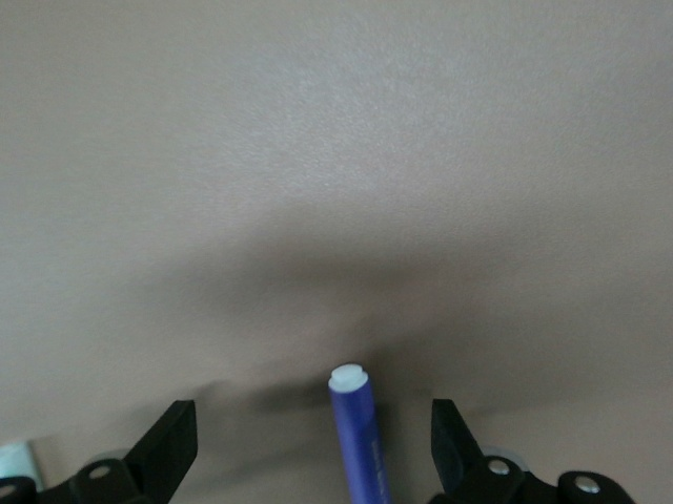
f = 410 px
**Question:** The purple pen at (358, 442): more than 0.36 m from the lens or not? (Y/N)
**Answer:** N

